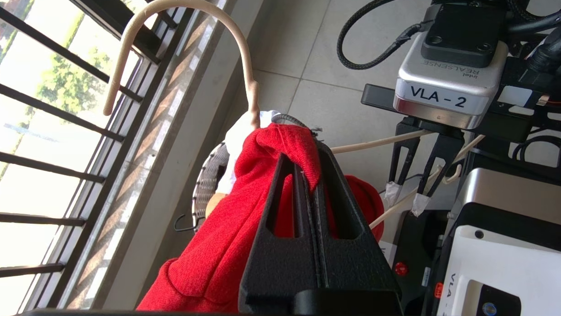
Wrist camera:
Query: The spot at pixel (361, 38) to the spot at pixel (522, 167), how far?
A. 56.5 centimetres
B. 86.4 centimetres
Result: B. 86.4 centimetres
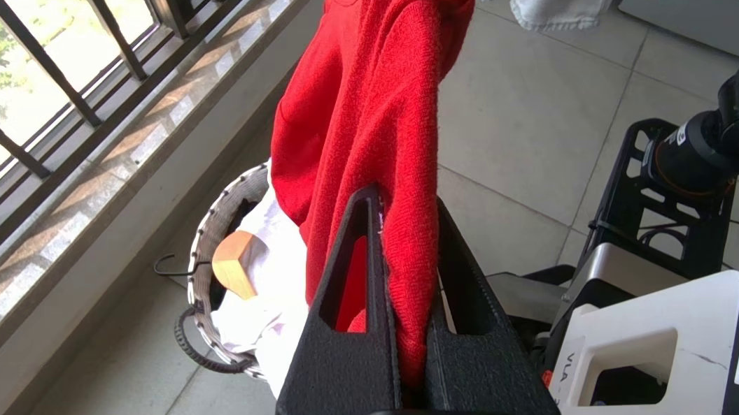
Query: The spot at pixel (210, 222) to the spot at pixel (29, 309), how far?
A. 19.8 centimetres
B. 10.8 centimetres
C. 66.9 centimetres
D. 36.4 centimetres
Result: D. 36.4 centimetres
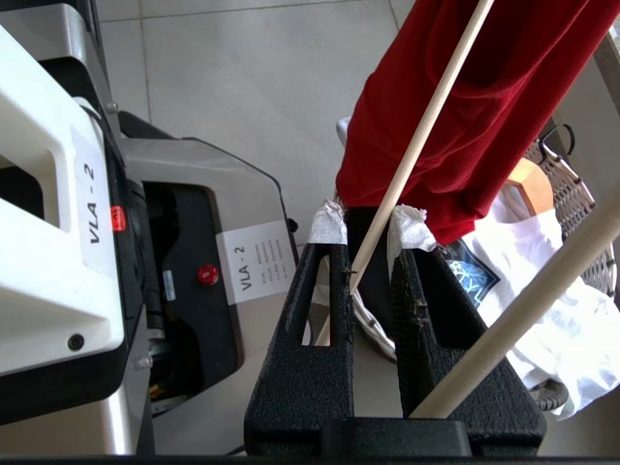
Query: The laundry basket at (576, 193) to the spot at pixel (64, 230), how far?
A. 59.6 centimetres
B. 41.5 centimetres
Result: A. 59.6 centimetres
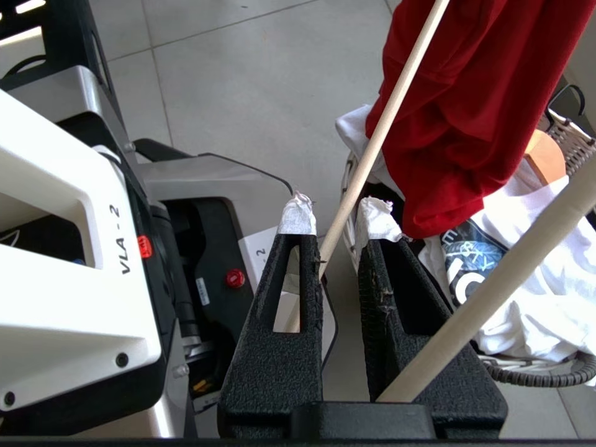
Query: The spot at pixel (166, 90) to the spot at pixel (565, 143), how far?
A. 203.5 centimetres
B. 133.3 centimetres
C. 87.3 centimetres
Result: C. 87.3 centimetres
